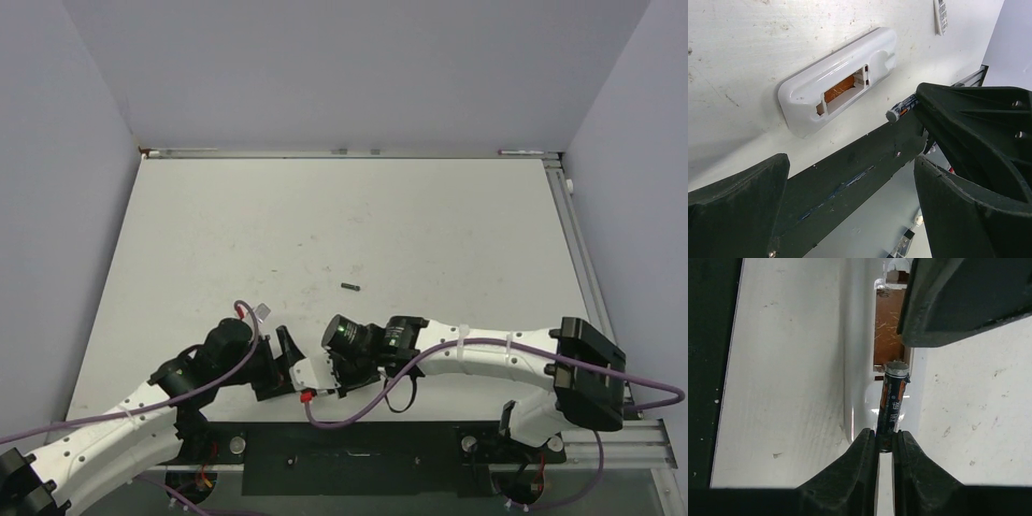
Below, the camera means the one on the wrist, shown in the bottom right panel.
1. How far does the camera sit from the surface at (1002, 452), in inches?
9.9 inches
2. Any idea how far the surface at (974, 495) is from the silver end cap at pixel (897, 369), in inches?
3.8 inches
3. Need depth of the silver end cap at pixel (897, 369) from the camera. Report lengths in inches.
5.0 inches
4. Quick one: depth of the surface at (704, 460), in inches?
8.3 inches
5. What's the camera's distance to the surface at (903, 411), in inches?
8.6 inches
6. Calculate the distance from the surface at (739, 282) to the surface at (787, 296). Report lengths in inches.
0.9 inches
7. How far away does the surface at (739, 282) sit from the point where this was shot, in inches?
6.6 inches
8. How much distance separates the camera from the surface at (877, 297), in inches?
6.6 inches
